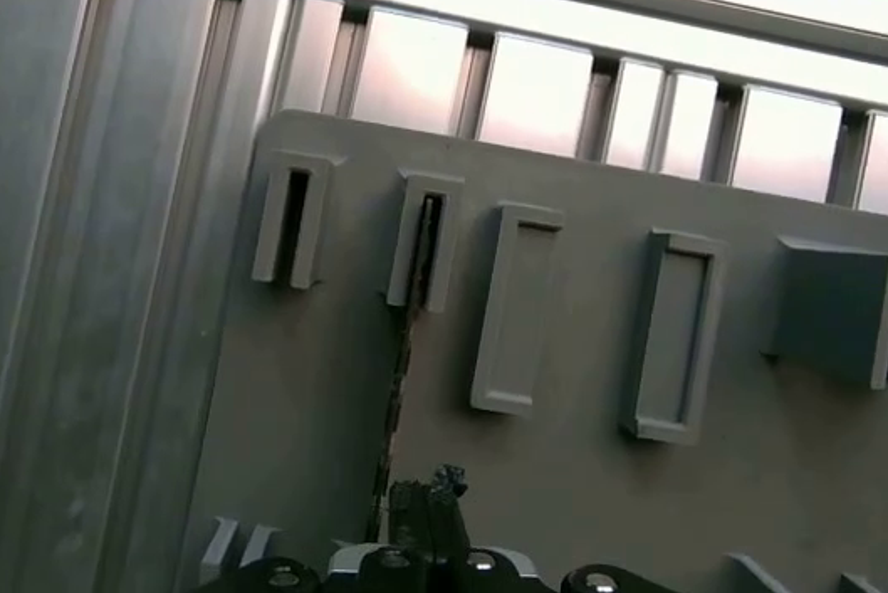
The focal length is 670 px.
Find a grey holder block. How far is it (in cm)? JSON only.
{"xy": [680, 301], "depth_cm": 19.1}
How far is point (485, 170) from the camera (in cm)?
19.8
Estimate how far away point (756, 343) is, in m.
0.199
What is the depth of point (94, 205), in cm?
20.1
